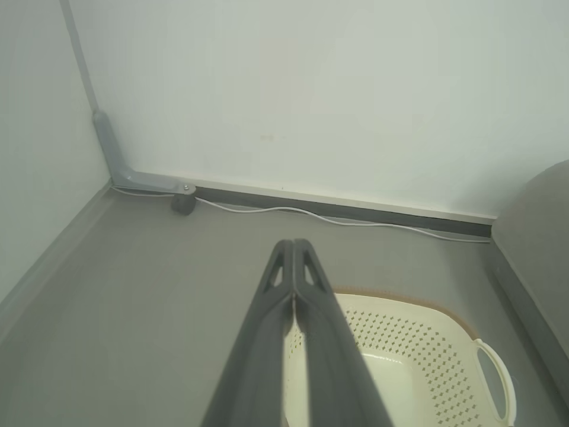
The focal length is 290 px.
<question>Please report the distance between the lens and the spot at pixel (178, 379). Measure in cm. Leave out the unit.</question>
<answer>47.1</answer>
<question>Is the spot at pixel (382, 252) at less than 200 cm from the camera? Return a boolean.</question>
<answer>True</answer>
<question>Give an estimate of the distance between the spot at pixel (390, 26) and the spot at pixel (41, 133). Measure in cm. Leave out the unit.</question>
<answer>66.4</answer>
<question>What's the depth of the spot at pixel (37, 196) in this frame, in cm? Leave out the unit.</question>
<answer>53.5</answer>
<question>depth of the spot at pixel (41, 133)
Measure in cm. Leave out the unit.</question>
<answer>52.8</answer>
